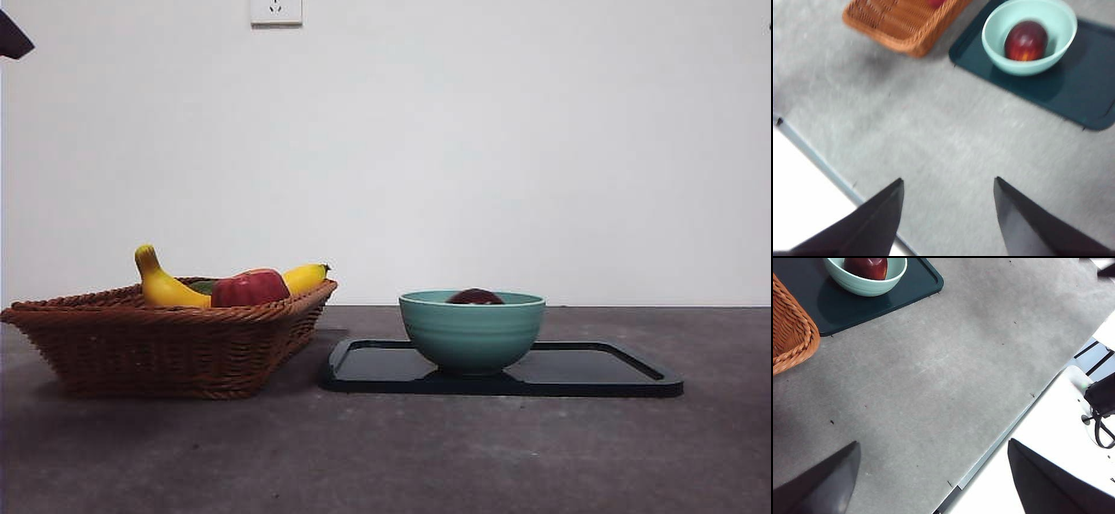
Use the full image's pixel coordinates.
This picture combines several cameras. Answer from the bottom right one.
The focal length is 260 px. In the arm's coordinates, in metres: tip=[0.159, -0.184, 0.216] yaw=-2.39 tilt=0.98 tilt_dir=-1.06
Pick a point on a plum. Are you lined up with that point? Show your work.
Plum: pixel (866, 261)
Where the gripper would land if lowered straight down: (875, 508)
Offset right in the image ≈ -0.061 m
Offset up in the image ≈ 0.298 m
Image right, in the arm's axes = (cos(yaw), sin(yaw)) = (cos(-2.39), sin(-2.39)) = (-0.731, -0.683)
Image up, in the arm's axes = (-sin(yaw), cos(yaw)) = (0.683, -0.731)
Move = offset right * image right + offset up * image up = -0.061 * (-0.731, -0.683) + 0.298 * (0.683, -0.731) = (0.248, -0.176) m
Goal = tip + move = (0.159, -0.184) + (0.248, -0.176) = (0.407, -0.360) m
Distance to move = sqrt(0.248^2 + (-0.176)^2) = 0.304 m
Lined up (within 0.02 m)? 0.304 >= 0.02, so no
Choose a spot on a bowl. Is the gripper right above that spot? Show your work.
Bowl: pixel (865, 282)
Where the gripper would land if lowered straight down: (875, 508)
Offset right in the image ≈ -0.056 m
Offset up in the image ≈ 0.258 m
Image right, in the arm's axes = (cos(yaw), sin(yaw)) = (cos(-2.39), sin(-2.39)) = (-0.731, -0.683)
Image up, in the arm's axes = (-sin(yaw), cos(yaw)) = (0.683, -0.731)
Move = offset right * image right + offset up * image up = -0.056 * (-0.731, -0.683) + 0.258 * (0.683, -0.731) = (0.217, -0.150) m
Goal = tip + move = (0.159, -0.184) + (0.217, -0.150) = (0.376, -0.334) m
Distance to move = sqrt(0.217^2 + (-0.150)^2) = 0.264 m
Lined up (within 0.02 m)? 0.264 >= 0.02, so no
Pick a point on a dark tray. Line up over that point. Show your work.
Dark tray: pixel (833, 303)
Where the gripper would land if lowered straight down: (875, 508)
Offset right in the image ≈ -0.096 m
Offset up in the image ≈ 0.259 m
Image right, in the arm's axes = (cos(yaw), sin(yaw)) = (cos(-2.39), sin(-2.39)) = (-0.731, -0.683)
Image up, in the arm's axes = (-sin(yaw), cos(yaw)) = (0.683, -0.731)
Move = offset right * image right + offset up * image up = -0.096 * (-0.731, -0.683) + 0.259 * (0.683, -0.731) = (0.247, -0.124) m
Goal = tip + move = (0.159, -0.184) + (0.247, -0.124) = (0.406, -0.308) m
Distance to move = sqrt(0.247^2 + (-0.124)^2) = 0.276 m
Lined up before the move (within 0.02 m)? 0.276 >= 0.02, so no
